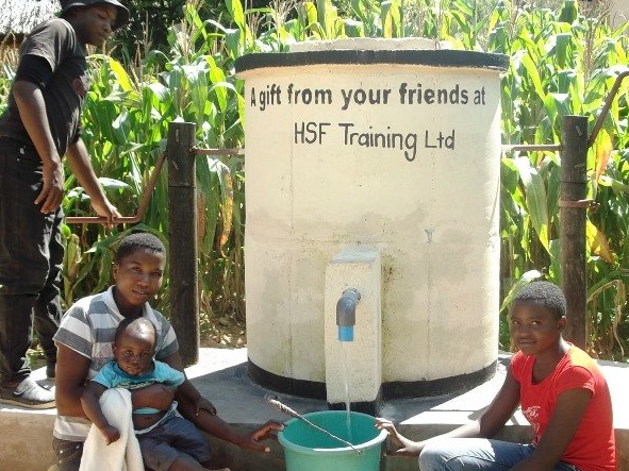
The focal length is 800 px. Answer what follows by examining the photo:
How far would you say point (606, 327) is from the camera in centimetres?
471

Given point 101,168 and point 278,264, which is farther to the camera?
point 101,168

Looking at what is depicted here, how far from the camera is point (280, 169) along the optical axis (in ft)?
11.3

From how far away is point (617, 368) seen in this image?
3.82 meters

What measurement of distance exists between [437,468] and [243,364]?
156cm

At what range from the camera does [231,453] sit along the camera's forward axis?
3255 mm

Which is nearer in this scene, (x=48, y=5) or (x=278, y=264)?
(x=278, y=264)

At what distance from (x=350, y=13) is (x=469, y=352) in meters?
6.70

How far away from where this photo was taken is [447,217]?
3387mm

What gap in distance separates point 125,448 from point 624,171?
10.3 ft

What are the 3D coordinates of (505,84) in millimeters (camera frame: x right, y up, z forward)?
(1106, 877, 4632)

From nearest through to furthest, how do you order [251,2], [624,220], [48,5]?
1. [624,220]
2. [251,2]
3. [48,5]

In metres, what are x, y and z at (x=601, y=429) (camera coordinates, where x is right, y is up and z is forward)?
(0.93, -0.63, 2.56)

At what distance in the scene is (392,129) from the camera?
3295 millimetres

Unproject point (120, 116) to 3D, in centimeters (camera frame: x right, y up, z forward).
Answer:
(-119, 73, 500)

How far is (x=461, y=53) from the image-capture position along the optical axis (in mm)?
3271

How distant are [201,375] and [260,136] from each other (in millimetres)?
1203

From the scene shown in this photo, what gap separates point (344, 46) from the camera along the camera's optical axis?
3.51 meters

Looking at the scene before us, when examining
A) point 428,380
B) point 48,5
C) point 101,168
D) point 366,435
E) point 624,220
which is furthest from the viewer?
point 48,5

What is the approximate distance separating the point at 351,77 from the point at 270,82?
383mm

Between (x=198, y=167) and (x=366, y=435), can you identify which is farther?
(x=198, y=167)

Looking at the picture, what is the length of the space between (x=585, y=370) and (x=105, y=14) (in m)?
2.51

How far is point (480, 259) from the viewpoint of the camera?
352cm
